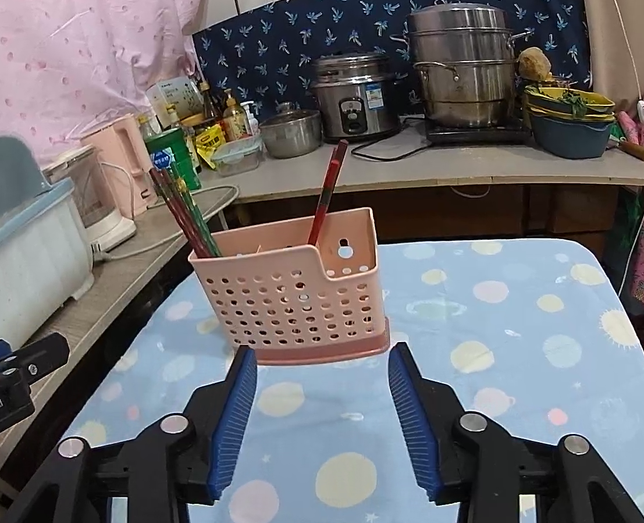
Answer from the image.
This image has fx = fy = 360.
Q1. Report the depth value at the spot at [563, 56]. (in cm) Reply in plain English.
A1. Roughly 80.5 cm.

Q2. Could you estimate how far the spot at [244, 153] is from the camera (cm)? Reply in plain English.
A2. 94.5 cm or so.

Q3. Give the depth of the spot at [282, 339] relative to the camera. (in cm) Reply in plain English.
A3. About 38.1 cm.

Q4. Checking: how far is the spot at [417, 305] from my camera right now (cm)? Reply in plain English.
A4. Somewhere near 43.4 cm.

